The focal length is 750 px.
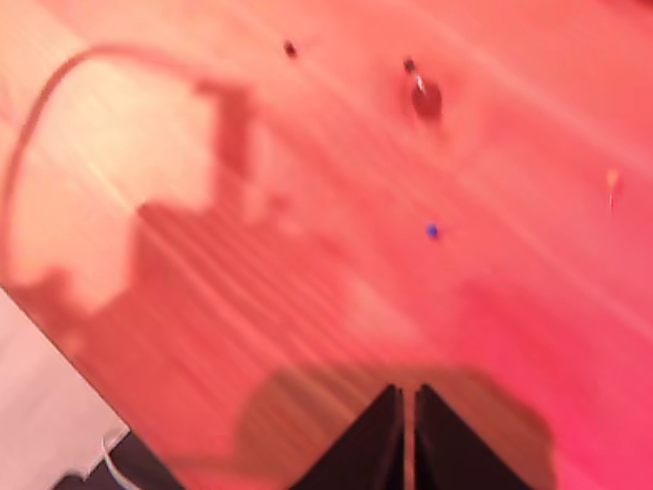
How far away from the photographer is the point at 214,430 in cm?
24.8

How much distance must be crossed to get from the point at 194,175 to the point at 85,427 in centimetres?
93.2

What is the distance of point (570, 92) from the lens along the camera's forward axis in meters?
0.256

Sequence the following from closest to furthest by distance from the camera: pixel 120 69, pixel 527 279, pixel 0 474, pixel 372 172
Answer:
pixel 527 279 < pixel 372 172 < pixel 120 69 < pixel 0 474

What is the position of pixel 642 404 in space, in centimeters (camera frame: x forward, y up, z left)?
(21.8, -4.8, -9.4)

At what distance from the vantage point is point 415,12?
0.925 feet

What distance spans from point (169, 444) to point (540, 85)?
17.4cm

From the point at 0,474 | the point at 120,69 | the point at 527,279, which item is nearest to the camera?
the point at 527,279

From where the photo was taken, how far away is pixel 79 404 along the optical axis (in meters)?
1.131

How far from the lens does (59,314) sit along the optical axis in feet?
0.908

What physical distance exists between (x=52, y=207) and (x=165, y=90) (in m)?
0.061

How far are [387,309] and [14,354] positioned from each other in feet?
3.492

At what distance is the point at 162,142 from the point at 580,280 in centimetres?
16.1

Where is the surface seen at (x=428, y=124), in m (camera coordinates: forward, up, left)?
(0.265, 0.043, -0.036)

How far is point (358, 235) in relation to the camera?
0.847 ft

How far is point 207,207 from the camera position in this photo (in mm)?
276

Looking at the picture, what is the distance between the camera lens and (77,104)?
0.306 meters

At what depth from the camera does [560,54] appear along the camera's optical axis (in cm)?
26.2

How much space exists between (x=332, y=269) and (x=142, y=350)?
0.231ft

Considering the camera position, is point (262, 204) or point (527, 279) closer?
point (527, 279)

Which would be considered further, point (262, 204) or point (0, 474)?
point (0, 474)

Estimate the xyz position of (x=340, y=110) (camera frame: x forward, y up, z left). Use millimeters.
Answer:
(276, 49, -5)

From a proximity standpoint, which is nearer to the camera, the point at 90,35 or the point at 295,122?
the point at 295,122
